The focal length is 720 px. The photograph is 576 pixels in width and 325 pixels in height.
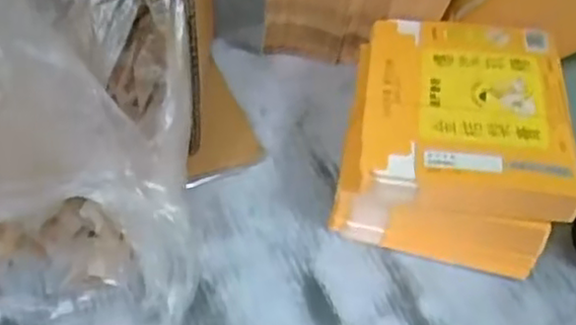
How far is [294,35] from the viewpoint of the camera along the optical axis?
60.2 centimetres

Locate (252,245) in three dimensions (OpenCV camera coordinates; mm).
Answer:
(-24, 56, 492)

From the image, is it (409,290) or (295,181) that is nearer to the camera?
(409,290)

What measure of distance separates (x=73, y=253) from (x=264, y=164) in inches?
6.09

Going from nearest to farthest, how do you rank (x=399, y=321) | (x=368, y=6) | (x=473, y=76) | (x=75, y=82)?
(x=75, y=82) → (x=399, y=321) → (x=473, y=76) → (x=368, y=6)

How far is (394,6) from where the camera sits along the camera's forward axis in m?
0.561

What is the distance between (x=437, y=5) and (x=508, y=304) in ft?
0.759

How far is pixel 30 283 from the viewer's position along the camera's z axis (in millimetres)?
455

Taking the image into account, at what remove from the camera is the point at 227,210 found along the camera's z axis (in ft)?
1.671

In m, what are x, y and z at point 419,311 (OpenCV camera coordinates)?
(0.085, 0.096, 0.462)

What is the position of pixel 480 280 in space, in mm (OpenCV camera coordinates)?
(129, 79, 481)

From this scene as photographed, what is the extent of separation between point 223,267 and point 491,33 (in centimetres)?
27.0

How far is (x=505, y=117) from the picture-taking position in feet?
1.582

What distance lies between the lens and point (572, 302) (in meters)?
0.472

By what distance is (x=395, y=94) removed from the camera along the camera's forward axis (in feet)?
1.656

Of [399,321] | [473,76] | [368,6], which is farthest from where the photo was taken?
[368,6]

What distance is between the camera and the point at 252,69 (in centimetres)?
61.4

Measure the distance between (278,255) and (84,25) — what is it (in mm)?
196

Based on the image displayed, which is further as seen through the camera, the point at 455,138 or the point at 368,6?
the point at 368,6

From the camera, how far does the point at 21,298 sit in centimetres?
44.9

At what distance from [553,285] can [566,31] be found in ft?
0.621

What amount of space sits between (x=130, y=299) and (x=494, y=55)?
12.18 inches

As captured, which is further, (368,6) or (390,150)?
(368,6)
